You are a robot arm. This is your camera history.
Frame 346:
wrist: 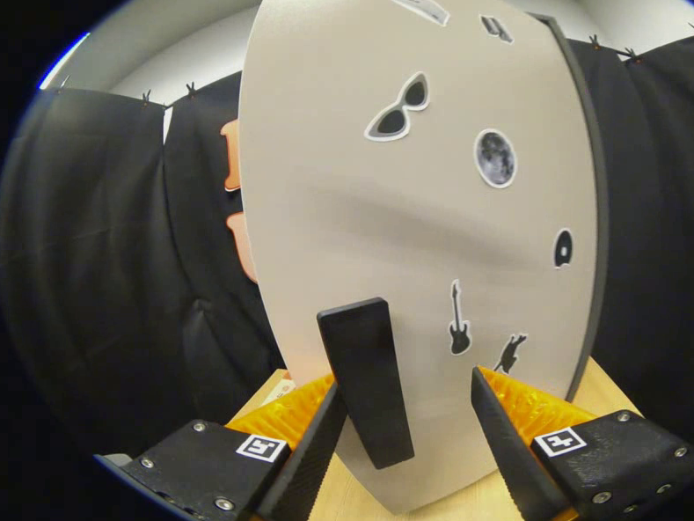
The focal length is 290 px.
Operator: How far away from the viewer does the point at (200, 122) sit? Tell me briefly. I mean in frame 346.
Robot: Around 91.2 cm.
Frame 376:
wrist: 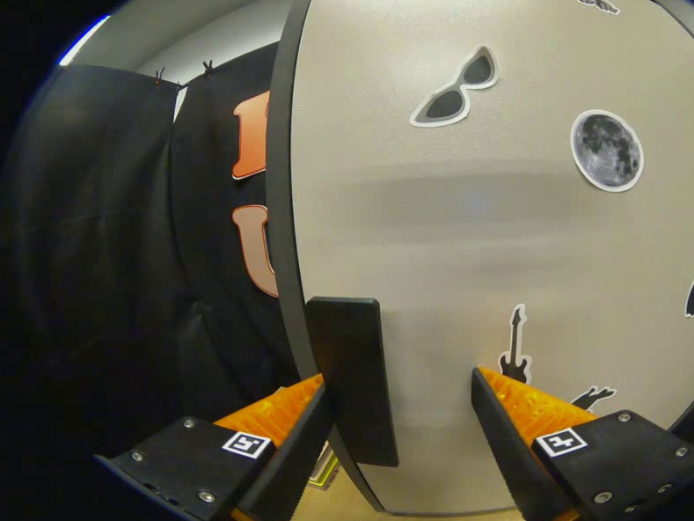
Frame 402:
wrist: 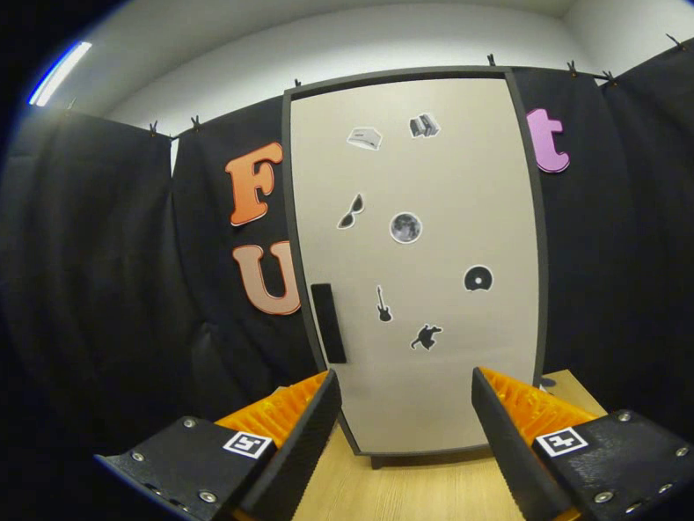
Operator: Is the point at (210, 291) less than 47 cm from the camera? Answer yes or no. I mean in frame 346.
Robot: no
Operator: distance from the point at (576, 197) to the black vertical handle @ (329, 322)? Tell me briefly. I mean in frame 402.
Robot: Straight line: 89.4 cm.
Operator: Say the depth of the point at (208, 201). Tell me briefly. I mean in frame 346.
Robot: 94.8 cm from the camera.
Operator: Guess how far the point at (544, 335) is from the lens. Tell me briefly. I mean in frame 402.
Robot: The point at (544, 335) sits about 32.0 cm away.
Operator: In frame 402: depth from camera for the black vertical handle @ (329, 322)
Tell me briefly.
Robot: Maybe 38.4 cm.
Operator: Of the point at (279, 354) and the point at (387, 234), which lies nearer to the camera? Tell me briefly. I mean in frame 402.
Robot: I'd say the point at (387, 234).
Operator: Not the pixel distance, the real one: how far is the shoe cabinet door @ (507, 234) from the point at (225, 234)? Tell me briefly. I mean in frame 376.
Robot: The distance is about 87.8 cm.
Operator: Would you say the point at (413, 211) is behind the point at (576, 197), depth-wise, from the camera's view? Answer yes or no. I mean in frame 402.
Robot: no
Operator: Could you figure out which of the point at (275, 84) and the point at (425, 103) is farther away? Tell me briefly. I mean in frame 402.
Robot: My answer is the point at (275, 84).
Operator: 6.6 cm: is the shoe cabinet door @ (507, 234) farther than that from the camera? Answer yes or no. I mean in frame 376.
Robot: yes
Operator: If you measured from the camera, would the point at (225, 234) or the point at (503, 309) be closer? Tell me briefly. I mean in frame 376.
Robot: The nearer one is the point at (503, 309).
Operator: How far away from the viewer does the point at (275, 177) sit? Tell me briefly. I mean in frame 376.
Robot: 13.7 cm.
